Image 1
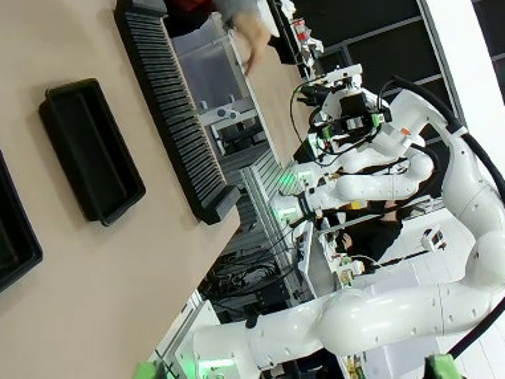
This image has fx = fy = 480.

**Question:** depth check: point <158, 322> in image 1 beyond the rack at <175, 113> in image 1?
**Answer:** no

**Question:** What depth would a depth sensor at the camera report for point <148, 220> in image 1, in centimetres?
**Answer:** Approximately 76 centimetres.

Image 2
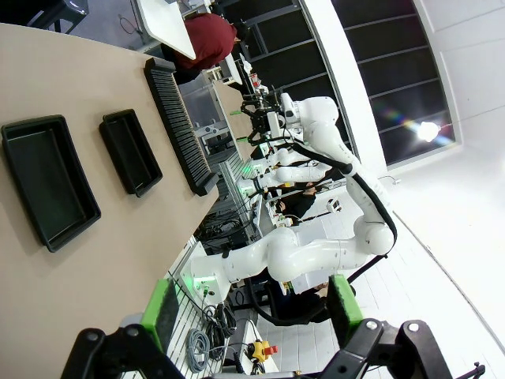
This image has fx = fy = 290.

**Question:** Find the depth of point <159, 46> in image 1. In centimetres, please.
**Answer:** It's roughly 98 centimetres from the lens.

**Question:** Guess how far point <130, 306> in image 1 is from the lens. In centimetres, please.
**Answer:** Around 63 centimetres.

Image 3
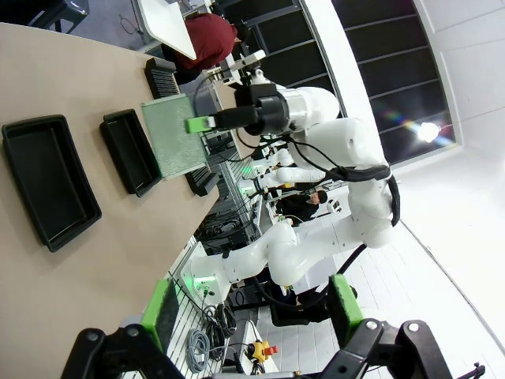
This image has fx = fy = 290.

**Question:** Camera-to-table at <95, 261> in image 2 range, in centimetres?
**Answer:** About 42 centimetres from the camera.

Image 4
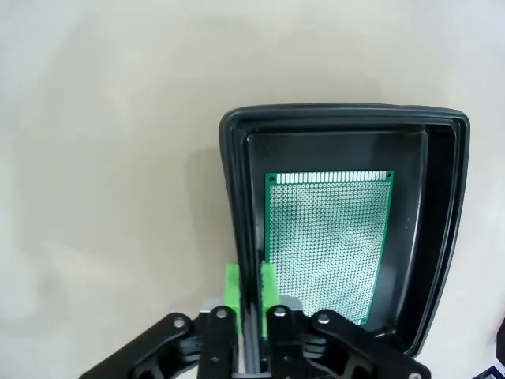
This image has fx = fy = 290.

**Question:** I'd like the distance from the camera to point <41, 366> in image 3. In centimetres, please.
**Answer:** Roughly 24 centimetres from the viewpoint.

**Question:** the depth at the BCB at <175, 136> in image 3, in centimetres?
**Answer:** Estimated at 41 centimetres.

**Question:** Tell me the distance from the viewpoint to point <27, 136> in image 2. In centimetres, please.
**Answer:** I'd estimate 33 centimetres.

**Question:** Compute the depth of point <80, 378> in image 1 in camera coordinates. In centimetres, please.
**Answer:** Maybe 48 centimetres.

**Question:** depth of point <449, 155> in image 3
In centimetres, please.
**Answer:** Roughly 451 centimetres from the viewpoint.

